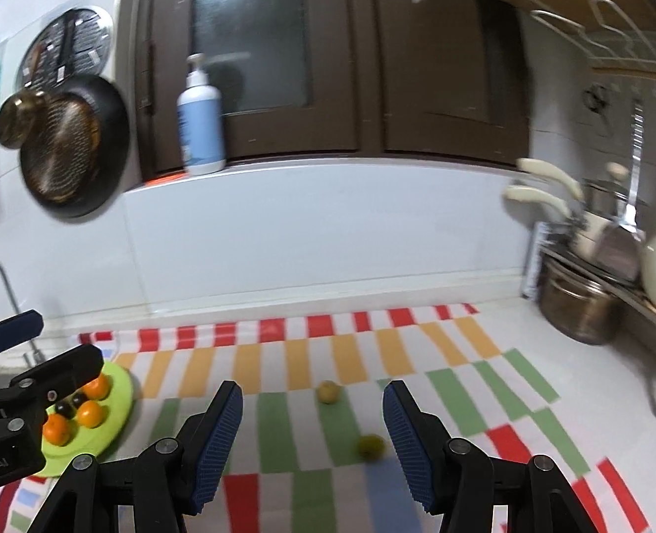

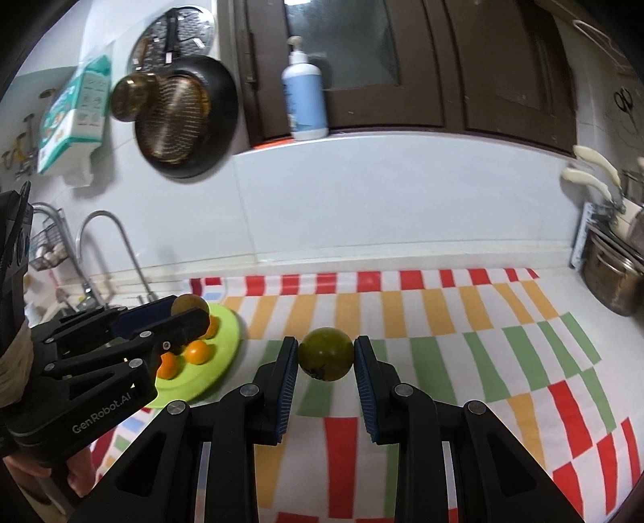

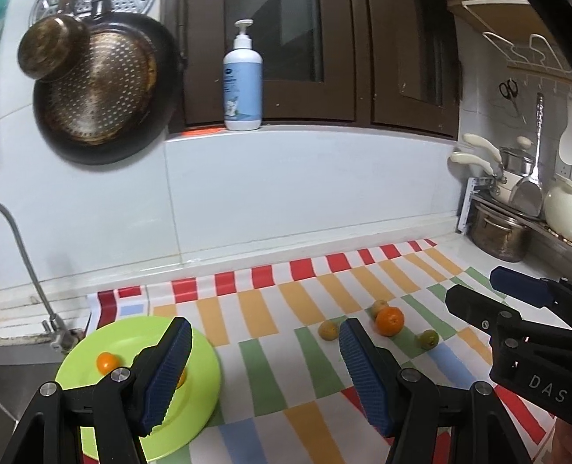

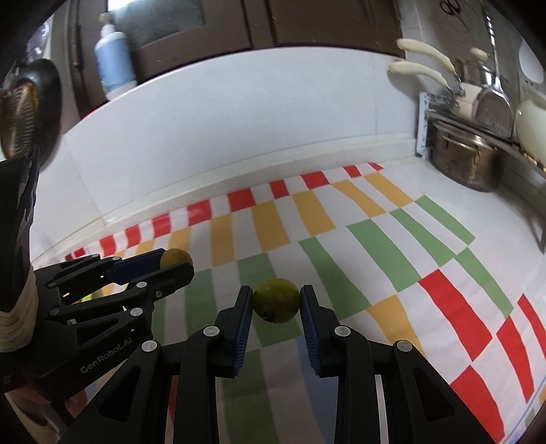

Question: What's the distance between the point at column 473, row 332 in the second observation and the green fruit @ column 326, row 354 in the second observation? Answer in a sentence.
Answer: The distance is about 28.2 centimetres.

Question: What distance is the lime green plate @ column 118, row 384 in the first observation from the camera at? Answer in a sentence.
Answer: It's roughly 31.4 centimetres from the lens.

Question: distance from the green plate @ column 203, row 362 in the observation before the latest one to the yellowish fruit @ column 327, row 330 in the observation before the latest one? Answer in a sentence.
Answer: I'd say 16.0 centimetres.

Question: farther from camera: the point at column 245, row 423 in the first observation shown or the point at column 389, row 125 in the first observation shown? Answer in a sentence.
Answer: It's the point at column 389, row 125 in the first observation shown.

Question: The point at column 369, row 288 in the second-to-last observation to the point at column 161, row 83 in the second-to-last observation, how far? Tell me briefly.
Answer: Approximately 44.5 centimetres.

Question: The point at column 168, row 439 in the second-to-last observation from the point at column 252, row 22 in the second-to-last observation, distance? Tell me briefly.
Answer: Roughly 53.7 centimetres in a straight line.

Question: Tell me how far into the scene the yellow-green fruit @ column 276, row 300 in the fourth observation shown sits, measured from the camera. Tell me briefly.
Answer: 11.1 centimetres from the camera.

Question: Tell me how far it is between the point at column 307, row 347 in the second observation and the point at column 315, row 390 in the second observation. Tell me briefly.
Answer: ~17.6 centimetres

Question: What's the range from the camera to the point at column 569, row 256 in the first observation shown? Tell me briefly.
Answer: About 42.5 centimetres.

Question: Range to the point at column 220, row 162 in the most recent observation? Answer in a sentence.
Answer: It's about 33.3 centimetres away.

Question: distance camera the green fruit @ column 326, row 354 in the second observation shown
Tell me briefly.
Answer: Around 11.1 centimetres.

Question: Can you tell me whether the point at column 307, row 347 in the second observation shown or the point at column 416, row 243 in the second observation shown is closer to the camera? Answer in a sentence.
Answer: Pretty sure it's the point at column 307, row 347 in the second observation shown.

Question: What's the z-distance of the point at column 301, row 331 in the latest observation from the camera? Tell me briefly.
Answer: 17.2 centimetres or so.

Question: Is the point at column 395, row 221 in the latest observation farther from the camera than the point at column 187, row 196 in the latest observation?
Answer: No

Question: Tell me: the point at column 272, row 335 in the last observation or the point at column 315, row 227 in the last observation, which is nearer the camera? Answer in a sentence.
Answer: The point at column 272, row 335 in the last observation is in front.

